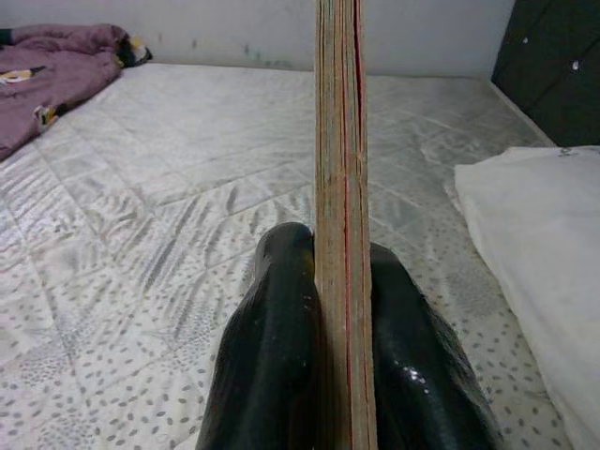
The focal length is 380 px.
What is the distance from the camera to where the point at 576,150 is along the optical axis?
58.6 centimetres

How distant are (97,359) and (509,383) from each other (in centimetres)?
46.7

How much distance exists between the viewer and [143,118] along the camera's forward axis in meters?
0.961

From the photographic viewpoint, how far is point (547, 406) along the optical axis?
1.338 ft

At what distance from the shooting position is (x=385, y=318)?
0.210 ft

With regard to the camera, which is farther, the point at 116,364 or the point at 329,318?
the point at 116,364

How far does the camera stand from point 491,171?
2.085 feet

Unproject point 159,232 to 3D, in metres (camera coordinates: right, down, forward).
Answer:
(-0.227, 0.015, 0.609)

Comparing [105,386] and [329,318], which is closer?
[329,318]

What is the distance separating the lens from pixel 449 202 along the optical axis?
705mm

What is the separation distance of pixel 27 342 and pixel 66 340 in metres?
0.044

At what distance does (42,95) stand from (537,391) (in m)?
1.225

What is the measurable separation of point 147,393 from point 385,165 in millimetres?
605

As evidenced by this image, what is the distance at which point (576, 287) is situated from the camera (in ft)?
1.332

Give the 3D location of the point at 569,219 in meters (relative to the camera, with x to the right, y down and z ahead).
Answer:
(0.330, -0.005, 0.466)

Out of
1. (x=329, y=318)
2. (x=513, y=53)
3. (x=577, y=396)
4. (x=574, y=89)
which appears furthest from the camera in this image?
(x=513, y=53)

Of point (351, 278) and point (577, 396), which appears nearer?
point (351, 278)

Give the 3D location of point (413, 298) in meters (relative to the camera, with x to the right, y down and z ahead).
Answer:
(0.020, 0.013, 0.066)

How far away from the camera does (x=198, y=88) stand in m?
1.142

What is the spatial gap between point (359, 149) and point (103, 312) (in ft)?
1.649

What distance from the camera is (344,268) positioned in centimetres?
6.7

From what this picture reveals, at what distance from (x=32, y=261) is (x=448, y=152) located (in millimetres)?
817

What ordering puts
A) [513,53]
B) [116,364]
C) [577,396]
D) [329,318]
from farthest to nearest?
1. [513,53]
2. [116,364]
3. [577,396]
4. [329,318]
